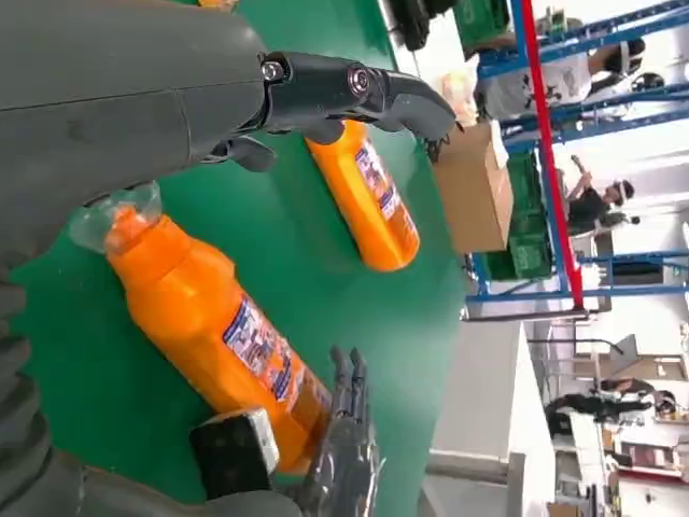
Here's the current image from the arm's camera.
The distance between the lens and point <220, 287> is 11.6 inches.
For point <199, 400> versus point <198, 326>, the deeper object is point <199, 400>.
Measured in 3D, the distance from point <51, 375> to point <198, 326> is 3.4 inches.
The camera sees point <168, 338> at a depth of 11.2 inches.
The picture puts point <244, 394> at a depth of 12.4 inches.
